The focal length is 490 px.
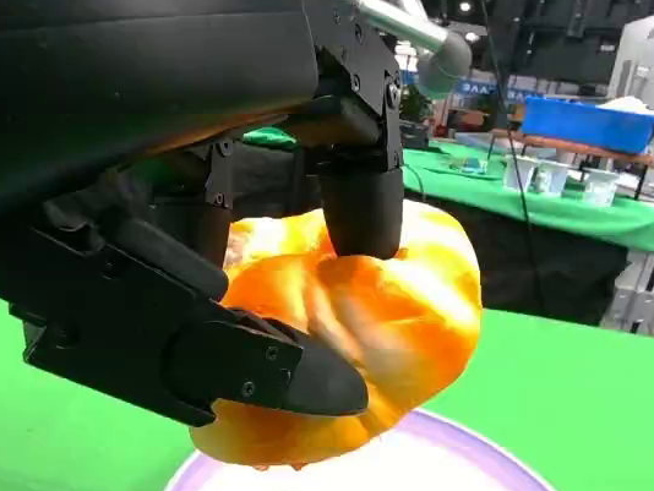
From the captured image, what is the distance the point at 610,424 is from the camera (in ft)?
1.167

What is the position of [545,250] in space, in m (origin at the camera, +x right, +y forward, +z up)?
(0.384, 0.845, -0.008)

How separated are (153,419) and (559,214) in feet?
2.465

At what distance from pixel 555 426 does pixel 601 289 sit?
60.1cm

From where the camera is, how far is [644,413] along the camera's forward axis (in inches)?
14.79

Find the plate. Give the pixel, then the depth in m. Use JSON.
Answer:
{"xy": [419, 490], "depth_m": 0.261}

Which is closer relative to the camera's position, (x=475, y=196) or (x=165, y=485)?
(x=165, y=485)

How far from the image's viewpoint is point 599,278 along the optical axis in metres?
0.843

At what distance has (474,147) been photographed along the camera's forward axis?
1.403 meters

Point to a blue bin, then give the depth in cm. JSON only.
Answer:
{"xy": [584, 124], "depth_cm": 88.1}

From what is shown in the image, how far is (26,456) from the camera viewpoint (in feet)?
0.829

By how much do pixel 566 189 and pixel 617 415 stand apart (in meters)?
0.619

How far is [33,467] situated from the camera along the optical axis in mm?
246

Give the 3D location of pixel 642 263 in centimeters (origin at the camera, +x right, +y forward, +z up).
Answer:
(54.8, 83.1, -3.2)

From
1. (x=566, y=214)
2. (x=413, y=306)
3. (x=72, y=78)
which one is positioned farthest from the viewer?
(x=566, y=214)

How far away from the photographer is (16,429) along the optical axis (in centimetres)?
27.0

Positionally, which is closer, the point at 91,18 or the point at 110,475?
the point at 91,18

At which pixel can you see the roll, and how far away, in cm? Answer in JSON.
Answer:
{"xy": [407, 318], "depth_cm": 14.0}

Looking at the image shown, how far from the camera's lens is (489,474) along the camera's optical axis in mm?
265

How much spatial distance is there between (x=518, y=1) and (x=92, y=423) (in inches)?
103.22
